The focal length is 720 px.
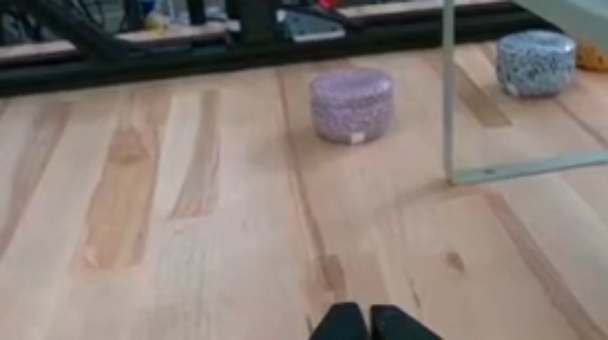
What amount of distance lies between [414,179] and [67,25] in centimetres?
38.5

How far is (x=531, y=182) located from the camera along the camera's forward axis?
1.474ft

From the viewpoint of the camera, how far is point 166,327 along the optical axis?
351 millimetres

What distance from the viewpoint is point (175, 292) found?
0.38 metres

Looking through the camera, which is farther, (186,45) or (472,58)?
(186,45)

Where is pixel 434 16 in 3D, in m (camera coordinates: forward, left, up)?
(0.740, -0.132, 0.155)

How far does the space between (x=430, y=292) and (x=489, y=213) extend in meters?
0.09

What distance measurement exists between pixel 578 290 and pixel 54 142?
413 mm

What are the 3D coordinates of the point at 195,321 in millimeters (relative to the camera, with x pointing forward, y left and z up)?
(355, 54, -75)

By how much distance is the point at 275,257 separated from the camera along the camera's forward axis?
0.40 m

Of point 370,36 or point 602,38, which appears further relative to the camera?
point 370,36

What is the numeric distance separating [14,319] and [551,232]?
293mm

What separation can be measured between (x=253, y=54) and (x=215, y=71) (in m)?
0.04

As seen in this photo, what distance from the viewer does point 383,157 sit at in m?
0.50

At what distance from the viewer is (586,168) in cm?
46.0

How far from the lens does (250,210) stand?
0.45 meters

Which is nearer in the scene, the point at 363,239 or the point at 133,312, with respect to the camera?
the point at 133,312

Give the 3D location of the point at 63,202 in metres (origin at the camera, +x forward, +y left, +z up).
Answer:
(0.485, 0.162, -0.022)

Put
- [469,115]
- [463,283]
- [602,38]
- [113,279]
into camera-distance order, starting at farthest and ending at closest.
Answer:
[469,115], [113,279], [463,283], [602,38]

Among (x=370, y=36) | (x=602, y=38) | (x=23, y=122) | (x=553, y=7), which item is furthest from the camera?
(x=370, y=36)

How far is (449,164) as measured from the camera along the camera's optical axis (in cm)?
45.6

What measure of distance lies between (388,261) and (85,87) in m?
0.42

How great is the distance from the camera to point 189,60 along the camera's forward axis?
2.265ft
